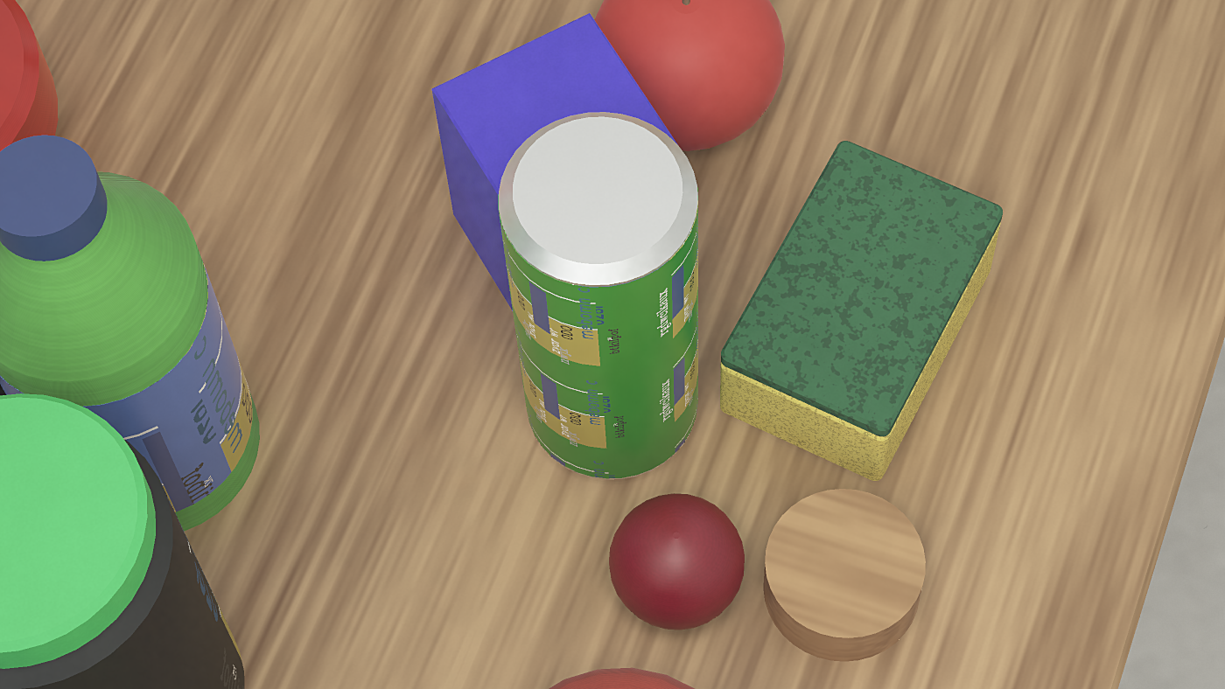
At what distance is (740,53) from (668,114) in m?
0.029

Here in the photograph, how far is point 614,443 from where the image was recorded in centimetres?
74.9

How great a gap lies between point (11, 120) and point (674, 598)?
0.866ft

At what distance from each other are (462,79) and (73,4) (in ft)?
0.592

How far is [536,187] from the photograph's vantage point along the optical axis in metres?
0.669

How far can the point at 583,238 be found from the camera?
66.2 centimetres

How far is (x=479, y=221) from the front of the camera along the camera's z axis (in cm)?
78.2

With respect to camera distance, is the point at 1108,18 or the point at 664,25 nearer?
the point at 664,25

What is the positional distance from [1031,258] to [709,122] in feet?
0.368

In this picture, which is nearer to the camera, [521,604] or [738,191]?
[521,604]

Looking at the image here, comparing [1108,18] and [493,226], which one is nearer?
[493,226]

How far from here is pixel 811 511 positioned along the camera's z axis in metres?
0.748

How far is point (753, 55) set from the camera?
78.8 centimetres

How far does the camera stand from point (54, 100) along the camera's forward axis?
0.835 metres

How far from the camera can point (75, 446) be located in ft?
2.073

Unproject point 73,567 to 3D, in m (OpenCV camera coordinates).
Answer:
(-0.131, 0.054, 0.617)

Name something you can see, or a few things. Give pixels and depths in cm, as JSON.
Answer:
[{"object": "bottle", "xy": [121, 320], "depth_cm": 67.0}, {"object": "sponge", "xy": [858, 309], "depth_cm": 75.6}]

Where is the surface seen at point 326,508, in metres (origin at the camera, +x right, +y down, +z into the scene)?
(-0.087, 0.050, 0.775)
